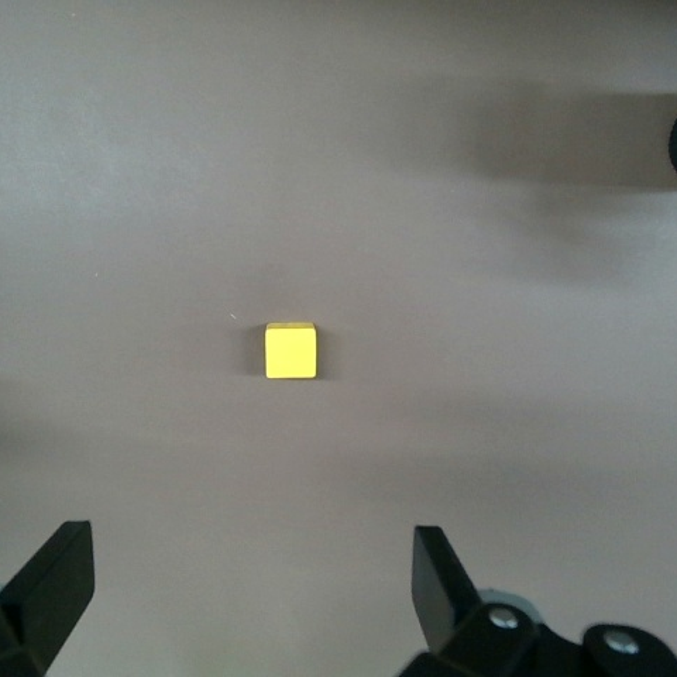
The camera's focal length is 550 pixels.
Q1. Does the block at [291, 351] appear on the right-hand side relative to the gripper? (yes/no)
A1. Yes

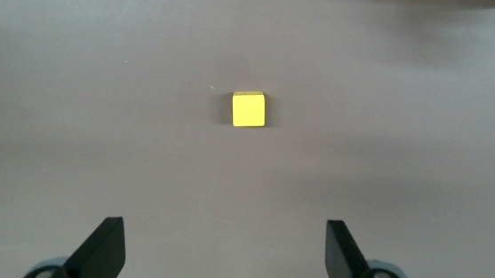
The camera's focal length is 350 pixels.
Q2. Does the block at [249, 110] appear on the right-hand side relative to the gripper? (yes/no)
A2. Yes

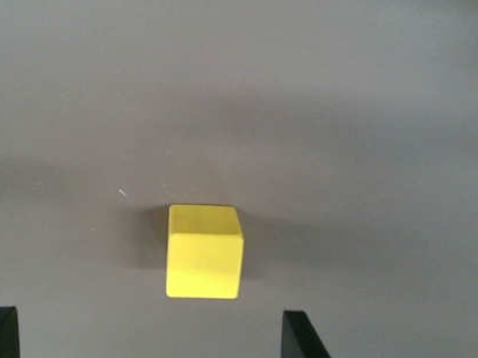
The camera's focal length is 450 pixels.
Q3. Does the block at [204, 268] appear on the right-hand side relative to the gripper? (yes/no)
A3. Yes

